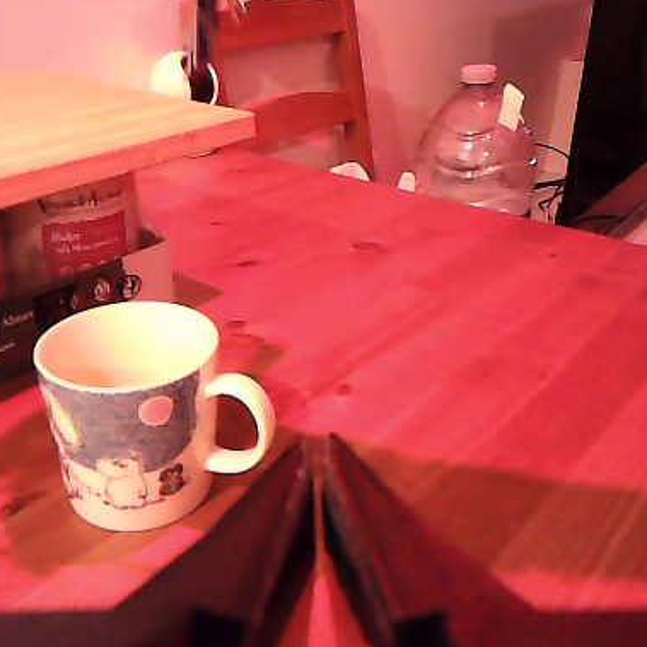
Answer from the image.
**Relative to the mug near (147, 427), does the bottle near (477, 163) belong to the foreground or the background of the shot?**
the background

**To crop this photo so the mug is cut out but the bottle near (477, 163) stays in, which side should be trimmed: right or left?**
left

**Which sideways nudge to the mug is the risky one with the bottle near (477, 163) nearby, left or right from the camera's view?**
right

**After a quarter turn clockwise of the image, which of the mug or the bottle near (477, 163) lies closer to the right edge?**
the bottle

